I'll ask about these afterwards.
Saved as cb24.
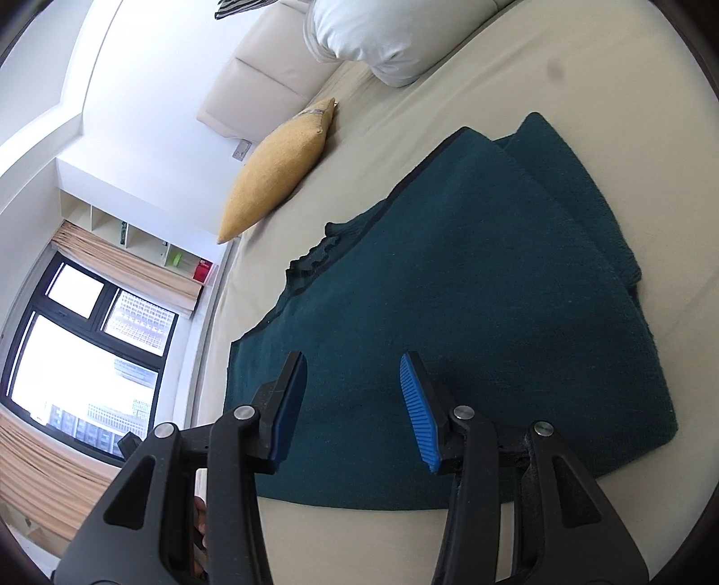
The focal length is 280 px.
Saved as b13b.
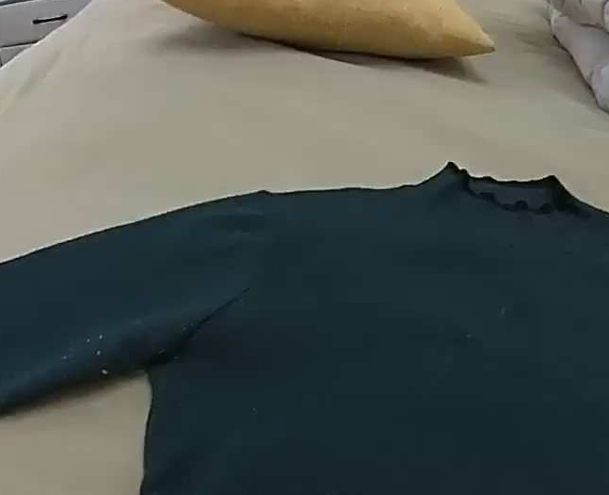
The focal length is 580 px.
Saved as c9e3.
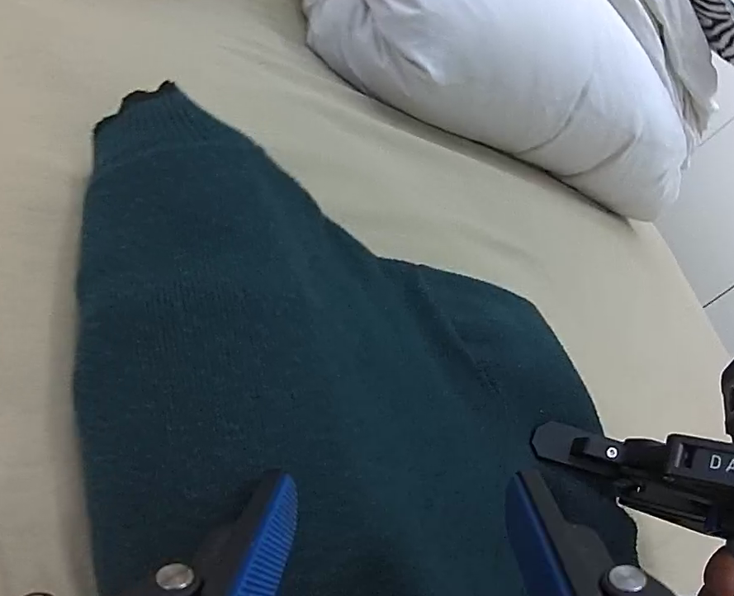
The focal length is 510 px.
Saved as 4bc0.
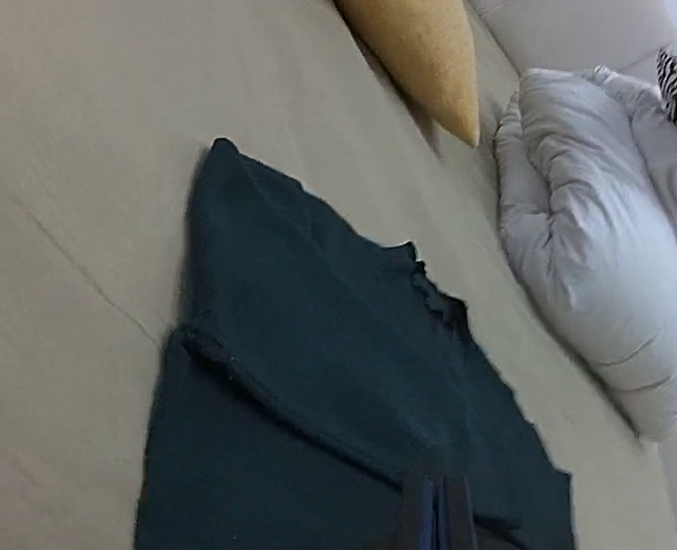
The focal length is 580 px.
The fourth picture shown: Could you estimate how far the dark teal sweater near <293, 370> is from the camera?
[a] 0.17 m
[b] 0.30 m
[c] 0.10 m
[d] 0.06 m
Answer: b
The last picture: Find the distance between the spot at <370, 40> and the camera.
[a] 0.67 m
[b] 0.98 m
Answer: a
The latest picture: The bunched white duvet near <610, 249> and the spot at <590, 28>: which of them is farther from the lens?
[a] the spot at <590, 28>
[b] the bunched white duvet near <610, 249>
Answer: a
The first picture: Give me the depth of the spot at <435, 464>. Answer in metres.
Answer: 0.06 m.
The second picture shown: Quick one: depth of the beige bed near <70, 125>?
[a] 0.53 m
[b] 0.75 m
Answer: a
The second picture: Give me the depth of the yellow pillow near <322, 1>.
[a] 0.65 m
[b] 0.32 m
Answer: a
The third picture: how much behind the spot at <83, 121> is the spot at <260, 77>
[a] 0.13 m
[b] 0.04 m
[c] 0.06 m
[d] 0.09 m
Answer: a
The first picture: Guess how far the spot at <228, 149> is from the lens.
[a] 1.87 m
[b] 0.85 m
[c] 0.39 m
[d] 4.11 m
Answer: a
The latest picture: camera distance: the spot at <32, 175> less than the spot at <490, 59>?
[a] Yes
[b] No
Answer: a
